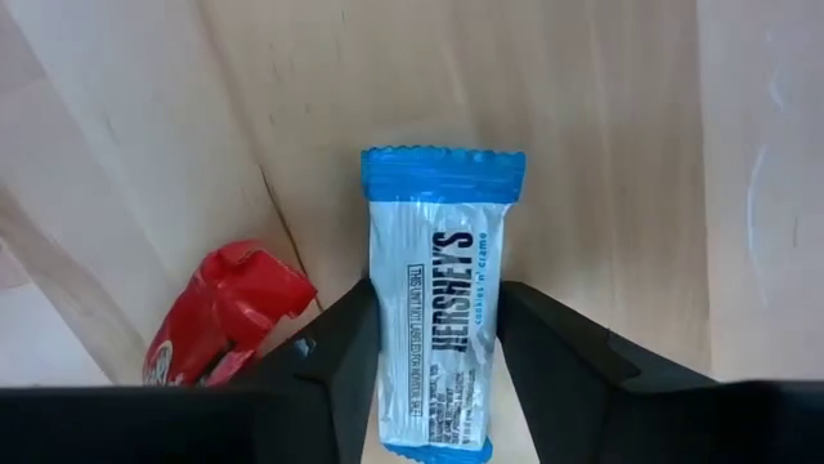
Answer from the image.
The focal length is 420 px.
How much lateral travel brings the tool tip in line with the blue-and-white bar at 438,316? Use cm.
left by 0.4

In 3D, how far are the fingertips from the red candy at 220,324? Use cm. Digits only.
5.5

